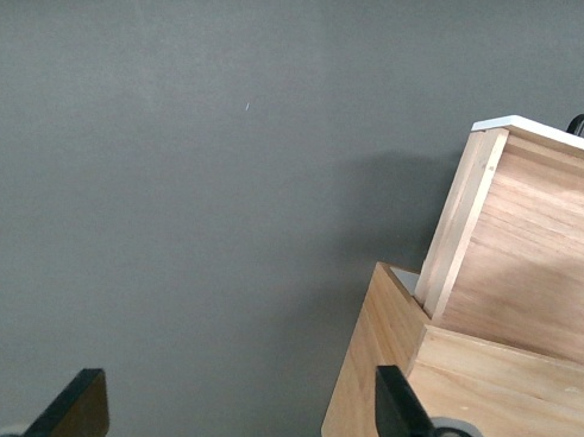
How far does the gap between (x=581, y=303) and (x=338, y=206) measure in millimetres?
281

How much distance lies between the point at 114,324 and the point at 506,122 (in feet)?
1.72

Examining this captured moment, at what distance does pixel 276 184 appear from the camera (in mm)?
577

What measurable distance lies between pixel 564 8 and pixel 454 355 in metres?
0.43

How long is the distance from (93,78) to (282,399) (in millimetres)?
487

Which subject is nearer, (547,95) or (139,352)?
(547,95)

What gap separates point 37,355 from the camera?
61.8cm

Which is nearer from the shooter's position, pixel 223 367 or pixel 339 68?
pixel 339 68

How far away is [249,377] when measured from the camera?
63.0cm

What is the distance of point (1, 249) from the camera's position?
23.12 inches

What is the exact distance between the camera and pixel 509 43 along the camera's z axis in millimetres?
550

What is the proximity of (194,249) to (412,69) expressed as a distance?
1.142ft

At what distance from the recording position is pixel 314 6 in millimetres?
537

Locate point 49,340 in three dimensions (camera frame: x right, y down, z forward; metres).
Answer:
(-0.333, 0.167, 0.614)

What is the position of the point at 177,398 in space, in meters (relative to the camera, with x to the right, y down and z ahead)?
(-0.160, 0.253, 0.635)

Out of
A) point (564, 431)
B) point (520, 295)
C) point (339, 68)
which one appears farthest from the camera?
point (339, 68)

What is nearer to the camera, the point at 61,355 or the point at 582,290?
the point at 582,290

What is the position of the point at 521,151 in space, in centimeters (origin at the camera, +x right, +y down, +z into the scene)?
(21.7, -6.4, 44.5)

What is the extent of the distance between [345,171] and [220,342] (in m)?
0.28

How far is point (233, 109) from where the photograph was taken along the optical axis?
0.56 meters

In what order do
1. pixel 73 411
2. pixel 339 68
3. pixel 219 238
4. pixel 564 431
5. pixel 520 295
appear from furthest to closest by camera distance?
pixel 219 238 → pixel 339 68 → pixel 520 295 → pixel 564 431 → pixel 73 411

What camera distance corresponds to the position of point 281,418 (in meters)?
0.64

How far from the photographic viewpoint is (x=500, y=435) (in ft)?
1.35
